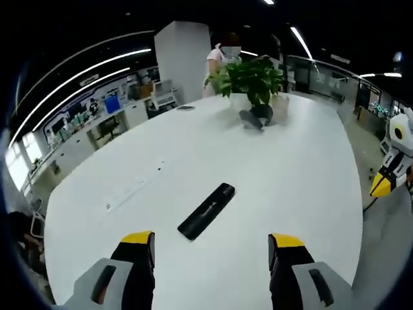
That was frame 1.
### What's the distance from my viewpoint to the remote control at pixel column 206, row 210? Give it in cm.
26.6

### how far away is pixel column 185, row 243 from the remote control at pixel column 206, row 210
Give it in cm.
8.0

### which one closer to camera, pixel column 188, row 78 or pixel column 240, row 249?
pixel column 240, row 249

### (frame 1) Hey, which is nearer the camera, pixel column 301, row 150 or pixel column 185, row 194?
pixel column 185, row 194

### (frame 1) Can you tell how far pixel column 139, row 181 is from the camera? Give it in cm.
36.7

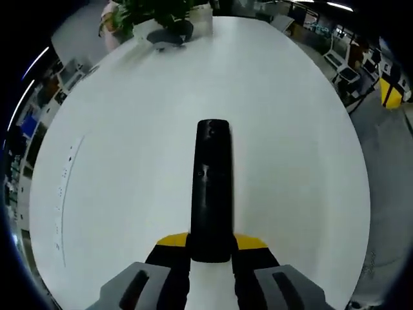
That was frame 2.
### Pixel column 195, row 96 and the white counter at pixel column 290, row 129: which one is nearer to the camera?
white counter at pixel column 290, row 129

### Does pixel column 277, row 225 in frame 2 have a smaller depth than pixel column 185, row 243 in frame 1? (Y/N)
Y

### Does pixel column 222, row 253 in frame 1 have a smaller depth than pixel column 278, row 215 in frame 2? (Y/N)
N

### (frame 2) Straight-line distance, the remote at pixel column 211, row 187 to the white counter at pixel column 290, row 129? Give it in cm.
13.7

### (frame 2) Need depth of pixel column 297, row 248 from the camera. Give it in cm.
11.3

